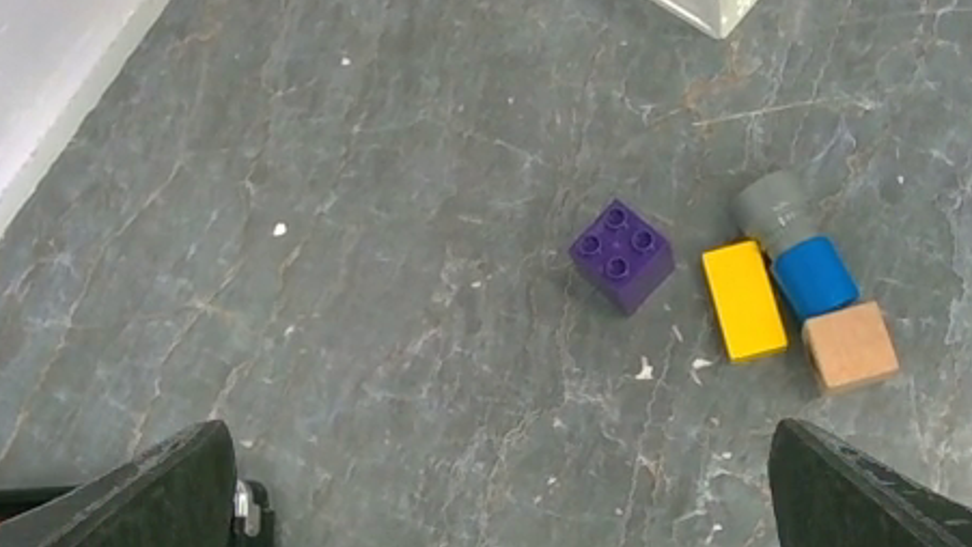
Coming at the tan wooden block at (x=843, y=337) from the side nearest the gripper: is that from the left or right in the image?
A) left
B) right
A
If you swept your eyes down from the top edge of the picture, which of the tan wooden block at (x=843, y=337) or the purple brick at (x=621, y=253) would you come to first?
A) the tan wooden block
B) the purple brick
B
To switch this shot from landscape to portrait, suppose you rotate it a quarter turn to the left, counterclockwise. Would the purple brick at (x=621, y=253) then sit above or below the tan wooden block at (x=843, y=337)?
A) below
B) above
A
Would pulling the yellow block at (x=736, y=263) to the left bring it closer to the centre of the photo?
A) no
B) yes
B
